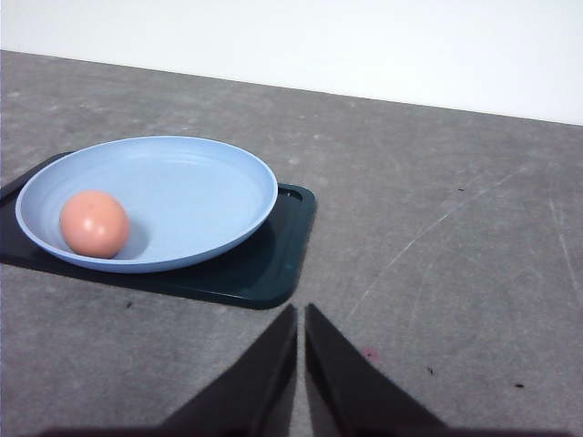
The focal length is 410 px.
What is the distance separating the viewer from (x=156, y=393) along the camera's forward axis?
224 millimetres

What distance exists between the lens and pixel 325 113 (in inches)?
24.33

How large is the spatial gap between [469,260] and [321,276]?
0.13 metres

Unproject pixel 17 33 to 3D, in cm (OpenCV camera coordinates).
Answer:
(-50.7, -33.2, 73.8)

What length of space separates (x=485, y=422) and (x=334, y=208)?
8.65 inches

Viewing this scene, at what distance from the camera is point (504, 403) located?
0.777ft

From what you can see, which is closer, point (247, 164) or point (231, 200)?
point (231, 200)

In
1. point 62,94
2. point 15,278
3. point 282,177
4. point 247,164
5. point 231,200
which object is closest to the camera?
point 15,278

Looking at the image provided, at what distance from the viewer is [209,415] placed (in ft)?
0.22

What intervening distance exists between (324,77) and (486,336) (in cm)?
52.7

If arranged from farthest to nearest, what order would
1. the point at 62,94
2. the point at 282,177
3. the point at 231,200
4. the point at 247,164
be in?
the point at 62,94
the point at 282,177
the point at 247,164
the point at 231,200

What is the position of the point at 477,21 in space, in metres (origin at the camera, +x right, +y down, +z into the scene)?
(0.264, -0.291, 0.613)

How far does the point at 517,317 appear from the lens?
29.5 cm

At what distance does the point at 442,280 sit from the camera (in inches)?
12.65

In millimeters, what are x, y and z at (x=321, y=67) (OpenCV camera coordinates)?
(36, -249, 685)

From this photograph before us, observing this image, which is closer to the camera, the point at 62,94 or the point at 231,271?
the point at 231,271

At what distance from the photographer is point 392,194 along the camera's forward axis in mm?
429

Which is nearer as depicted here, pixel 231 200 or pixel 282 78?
pixel 231 200

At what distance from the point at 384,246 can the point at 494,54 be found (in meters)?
0.45

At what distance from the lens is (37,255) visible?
0.30 m

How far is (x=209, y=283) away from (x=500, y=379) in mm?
195

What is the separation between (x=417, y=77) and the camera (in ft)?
2.20

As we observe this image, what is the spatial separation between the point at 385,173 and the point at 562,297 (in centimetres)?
21.5
